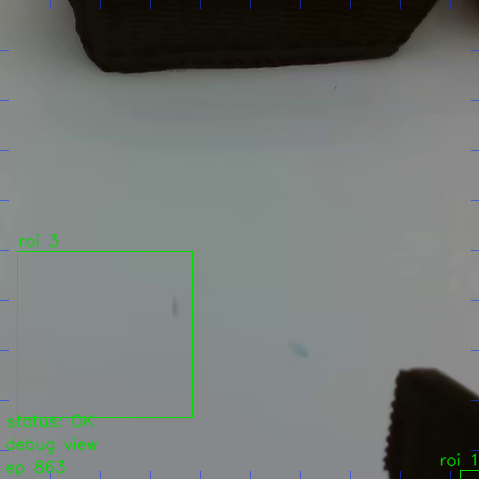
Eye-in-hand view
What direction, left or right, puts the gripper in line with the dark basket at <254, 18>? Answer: right
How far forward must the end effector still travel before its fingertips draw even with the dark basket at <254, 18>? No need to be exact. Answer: roughly 41 cm
